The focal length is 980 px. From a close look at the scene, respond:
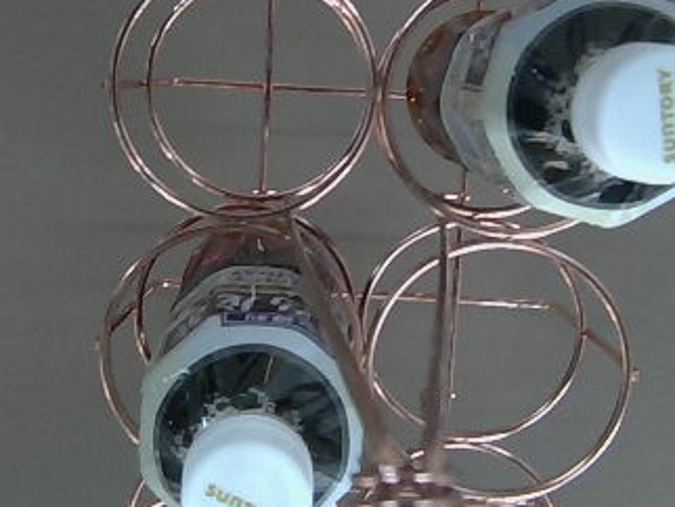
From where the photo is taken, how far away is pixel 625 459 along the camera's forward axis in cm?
57.1

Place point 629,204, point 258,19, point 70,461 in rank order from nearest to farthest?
point 629,204, point 258,19, point 70,461

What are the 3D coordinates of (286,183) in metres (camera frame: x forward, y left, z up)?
(0.538, 0.028, 0.039)

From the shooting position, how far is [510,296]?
0.554 meters

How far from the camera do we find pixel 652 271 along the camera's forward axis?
552mm

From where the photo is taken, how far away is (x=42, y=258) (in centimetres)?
54.2

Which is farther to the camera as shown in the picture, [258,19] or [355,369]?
[258,19]

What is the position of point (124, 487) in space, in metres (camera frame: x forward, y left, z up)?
(0.568, 0.122, -0.134)

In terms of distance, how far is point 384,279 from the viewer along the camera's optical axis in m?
0.548

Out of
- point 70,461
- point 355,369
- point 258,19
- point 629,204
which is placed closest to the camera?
point 629,204

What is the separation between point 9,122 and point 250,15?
5.72 inches

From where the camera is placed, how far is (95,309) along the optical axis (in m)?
0.548

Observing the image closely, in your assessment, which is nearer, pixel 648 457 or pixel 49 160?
pixel 49 160

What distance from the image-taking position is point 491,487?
1.883 feet

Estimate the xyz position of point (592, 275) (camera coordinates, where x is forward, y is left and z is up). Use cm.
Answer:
(54.7, -14.1, -1.2)

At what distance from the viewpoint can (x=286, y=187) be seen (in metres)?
0.539

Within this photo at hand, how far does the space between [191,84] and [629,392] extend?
295 mm

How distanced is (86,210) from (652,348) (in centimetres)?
32.6

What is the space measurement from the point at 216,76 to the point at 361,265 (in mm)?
132

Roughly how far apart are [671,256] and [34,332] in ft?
1.177

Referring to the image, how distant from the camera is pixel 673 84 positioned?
21.3 centimetres

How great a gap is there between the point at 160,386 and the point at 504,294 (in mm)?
324

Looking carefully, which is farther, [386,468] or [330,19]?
[330,19]
